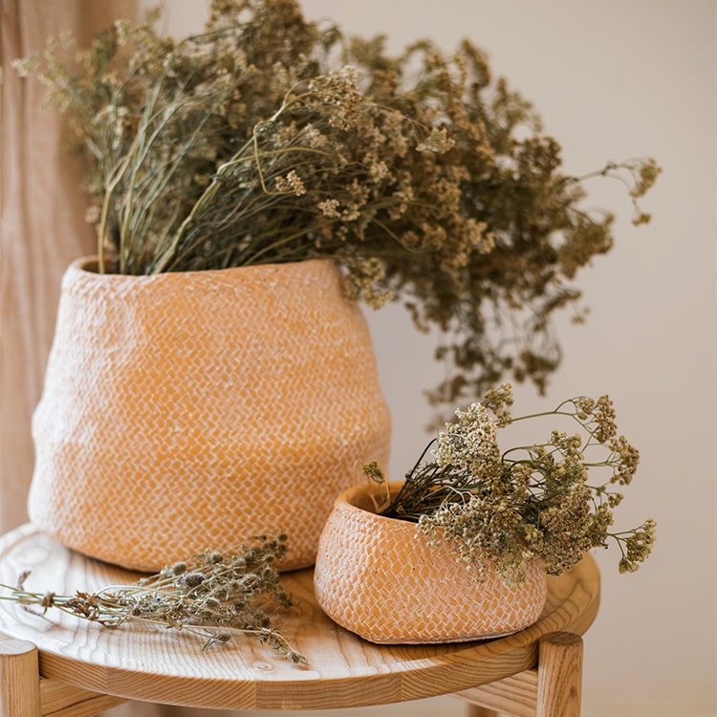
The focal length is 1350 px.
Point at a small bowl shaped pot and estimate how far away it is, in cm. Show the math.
Pixel: (411, 582)
Edges: (319, 550), (532, 622)
Apparent span = sqrt((532 - 319)^2 + (622 - 550)^2) = 225 px
Physical span: about 12.8 cm
Depth = focal length * physical span / apparent span = 1350 * 12.8 / 225 = 76.8 cm
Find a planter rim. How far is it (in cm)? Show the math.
Pixel: (92, 270)
Edges: (69, 268), (335, 264)
Apparent span = sqrt((335 - 69)^2 + (268 - 264)^2) = 266 px
Physical span: about 18.8 cm
Depth = focal length * physical span / apparent span = 1350 * 18.8 / 266 = 95.4 cm
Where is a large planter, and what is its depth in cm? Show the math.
Pixel: (204, 412)
Edges: (37, 464), (373, 358)
Apparent span = sqrt((373 - 37)^2 + (464 - 358)^2) = 352 px
Physical span: about 22.6 cm
Depth = focal length * physical span / apparent span = 1350 * 22.6 / 352 = 86.7 cm
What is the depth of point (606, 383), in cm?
126.9
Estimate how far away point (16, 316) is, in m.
1.126
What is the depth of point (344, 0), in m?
1.229
